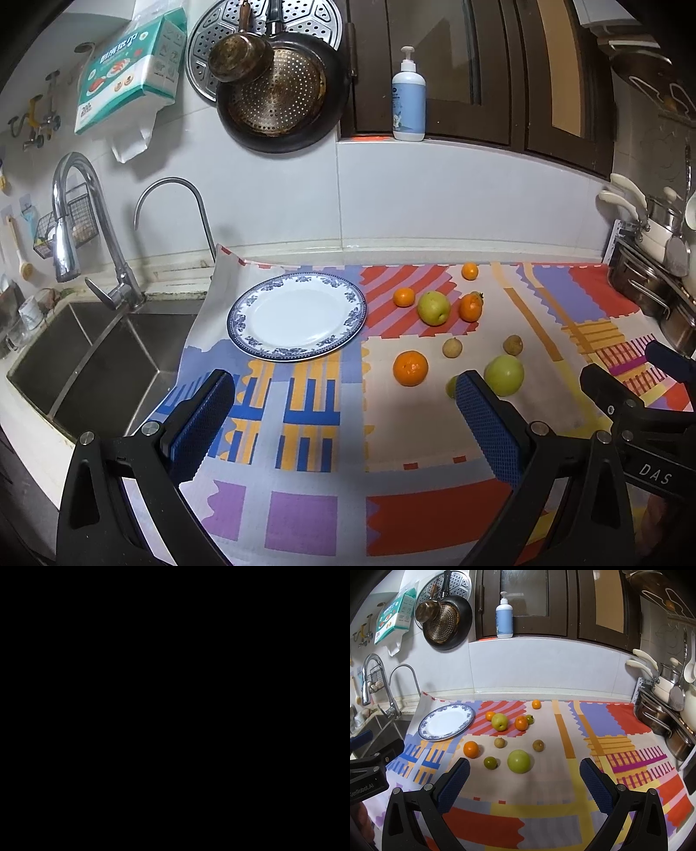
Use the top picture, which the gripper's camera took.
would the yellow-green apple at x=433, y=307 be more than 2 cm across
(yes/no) yes
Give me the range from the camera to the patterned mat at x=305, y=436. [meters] Roughly 0.248 m from the viewpoint.
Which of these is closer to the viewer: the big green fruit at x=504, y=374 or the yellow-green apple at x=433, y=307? Looks like the big green fruit.
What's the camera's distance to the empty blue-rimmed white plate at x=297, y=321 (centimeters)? It's about 40.2 cm away.
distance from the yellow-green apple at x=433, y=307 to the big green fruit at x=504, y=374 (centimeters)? Roughly 13.9 cm in a straight line.
